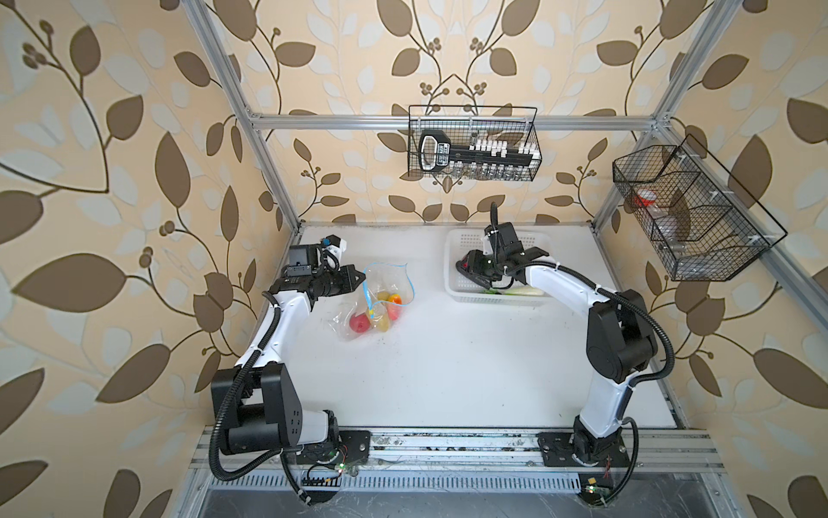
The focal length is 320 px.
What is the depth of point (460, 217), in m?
1.241
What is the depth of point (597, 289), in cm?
53.6
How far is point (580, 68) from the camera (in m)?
0.835
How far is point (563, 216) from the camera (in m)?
1.234
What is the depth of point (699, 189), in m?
0.762
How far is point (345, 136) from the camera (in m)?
0.987
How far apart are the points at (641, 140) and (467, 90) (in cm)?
56.4
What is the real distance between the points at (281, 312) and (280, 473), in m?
0.446
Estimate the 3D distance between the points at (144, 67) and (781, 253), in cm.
126.8
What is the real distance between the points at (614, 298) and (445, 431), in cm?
51.4
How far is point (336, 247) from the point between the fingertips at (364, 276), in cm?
12.2
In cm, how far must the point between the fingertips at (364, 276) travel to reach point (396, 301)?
13.9
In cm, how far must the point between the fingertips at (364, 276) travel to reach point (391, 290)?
15.4
